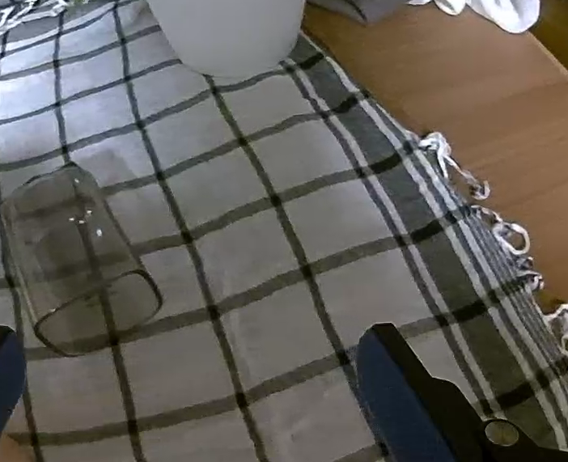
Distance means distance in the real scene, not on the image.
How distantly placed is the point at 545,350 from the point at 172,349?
213 mm

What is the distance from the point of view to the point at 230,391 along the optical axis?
0.253 meters

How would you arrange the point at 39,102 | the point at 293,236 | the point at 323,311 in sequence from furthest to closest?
the point at 39,102 → the point at 293,236 → the point at 323,311

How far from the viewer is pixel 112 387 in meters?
0.254

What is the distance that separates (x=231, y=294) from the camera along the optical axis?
28.1 cm

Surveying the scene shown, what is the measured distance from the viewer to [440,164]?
1.040ft

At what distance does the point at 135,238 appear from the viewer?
30.2 cm

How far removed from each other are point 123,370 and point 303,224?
13.6 cm

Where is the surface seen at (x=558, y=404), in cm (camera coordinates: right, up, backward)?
(15.8, -9.7, -23.7)

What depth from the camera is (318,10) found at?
16.43 inches

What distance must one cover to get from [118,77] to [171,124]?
0.079 m

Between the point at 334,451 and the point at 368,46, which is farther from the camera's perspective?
the point at 368,46

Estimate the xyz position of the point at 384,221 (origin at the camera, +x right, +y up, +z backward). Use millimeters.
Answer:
(62, 5, -303)

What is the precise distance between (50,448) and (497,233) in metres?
0.288

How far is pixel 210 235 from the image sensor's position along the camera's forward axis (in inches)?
11.89

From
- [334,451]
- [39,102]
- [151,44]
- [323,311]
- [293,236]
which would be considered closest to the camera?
[334,451]

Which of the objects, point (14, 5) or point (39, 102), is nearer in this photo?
point (39, 102)

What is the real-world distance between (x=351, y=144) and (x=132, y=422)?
0.221m

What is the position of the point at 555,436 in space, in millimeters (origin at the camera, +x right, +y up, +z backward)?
(154, -113, -229)

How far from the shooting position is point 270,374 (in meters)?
0.257

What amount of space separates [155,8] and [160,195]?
0.144m

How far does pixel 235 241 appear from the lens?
29.9 cm

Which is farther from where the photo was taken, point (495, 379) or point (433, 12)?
point (433, 12)
